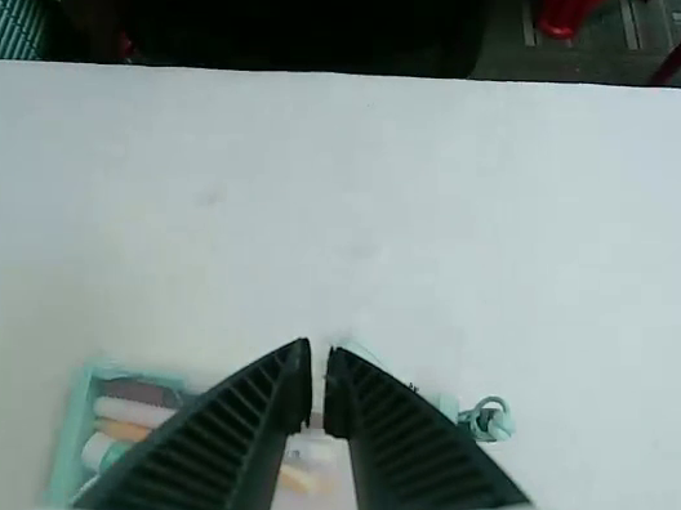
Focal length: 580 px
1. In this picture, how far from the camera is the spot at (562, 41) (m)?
1.43
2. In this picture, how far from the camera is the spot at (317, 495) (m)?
0.33
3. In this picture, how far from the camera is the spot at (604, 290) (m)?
0.37
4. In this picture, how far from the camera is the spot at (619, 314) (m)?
0.37
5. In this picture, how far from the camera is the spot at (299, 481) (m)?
0.33
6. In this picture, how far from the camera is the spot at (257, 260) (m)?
0.39
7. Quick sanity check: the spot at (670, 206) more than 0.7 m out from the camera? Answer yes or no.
no
